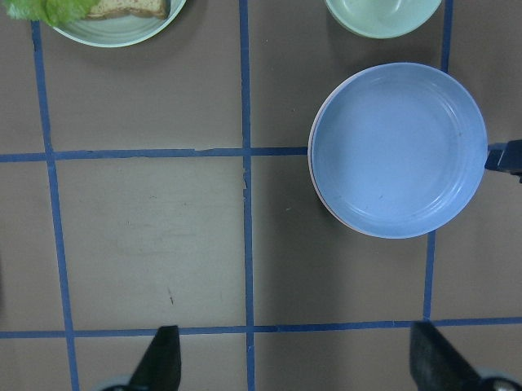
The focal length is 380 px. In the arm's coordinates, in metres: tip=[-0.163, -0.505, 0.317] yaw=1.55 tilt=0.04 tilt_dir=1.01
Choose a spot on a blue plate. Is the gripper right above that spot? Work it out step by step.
Blue plate: pixel (397, 144)
Where the gripper would land: (266, 207)
Error right in the image ~ 0.163 m
Error up in the image ~ 0.077 m
Image right, in the arm's axes = (cos(yaw), sin(yaw)) = (cos(1.55), sin(1.55)) = (0.021, 1.000)
Image up, in the arm's axes = (-sin(yaw), cos(yaw)) = (-1.000, 0.021)
Move = error right * image right + error up * image up = 0.163 * (0.021, 1.000) + 0.077 * (-1.000, 0.021) = (-0.074, 0.165) m
Target = tip + move = (-0.163, -0.505) + (-0.074, 0.165) = (-0.237, -0.340) m
Length of the move = sqrt((-0.074)**2 + 0.165**2) = 0.181 m
Lined up (within 0.02 m)? 0.181 >= 0.02, so no
